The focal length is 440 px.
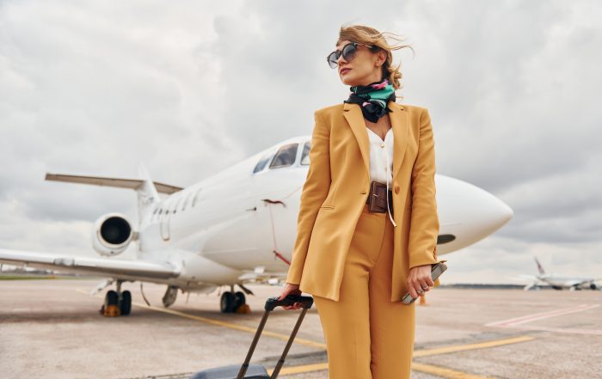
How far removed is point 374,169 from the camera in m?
1.95

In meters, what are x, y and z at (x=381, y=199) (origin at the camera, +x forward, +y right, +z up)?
(1.90, 0.35, -0.04)

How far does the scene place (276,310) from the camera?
13.6 m

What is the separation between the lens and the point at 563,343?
6016 millimetres

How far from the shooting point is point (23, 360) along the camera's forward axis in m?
4.79

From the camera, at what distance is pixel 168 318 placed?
10148 mm

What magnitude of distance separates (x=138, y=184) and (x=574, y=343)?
14.8 m

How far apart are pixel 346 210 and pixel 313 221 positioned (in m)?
0.19

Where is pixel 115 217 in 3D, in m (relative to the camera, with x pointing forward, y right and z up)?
(12.26, -5.22, -0.77)

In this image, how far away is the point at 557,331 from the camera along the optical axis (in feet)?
24.5

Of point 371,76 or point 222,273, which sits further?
point 222,273

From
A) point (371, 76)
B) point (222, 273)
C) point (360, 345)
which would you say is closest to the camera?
point (360, 345)

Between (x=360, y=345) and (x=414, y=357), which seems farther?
(x=414, y=357)

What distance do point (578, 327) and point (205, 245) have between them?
748 cm

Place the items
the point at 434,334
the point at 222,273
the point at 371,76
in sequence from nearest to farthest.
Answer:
1. the point at 371,76
2. the point at 434,334
3. the point at 222,273

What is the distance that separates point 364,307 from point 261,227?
5296mm

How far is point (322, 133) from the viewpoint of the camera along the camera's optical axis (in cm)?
207

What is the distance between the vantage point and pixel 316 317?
10.8 metres

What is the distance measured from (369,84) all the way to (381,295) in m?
0.99

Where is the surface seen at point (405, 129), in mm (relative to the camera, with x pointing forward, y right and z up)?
(2012, 483, 278)

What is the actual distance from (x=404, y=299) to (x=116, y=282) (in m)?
10.7

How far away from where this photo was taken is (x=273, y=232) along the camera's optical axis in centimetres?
668

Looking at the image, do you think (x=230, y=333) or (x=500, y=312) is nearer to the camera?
(x=230, y=333)
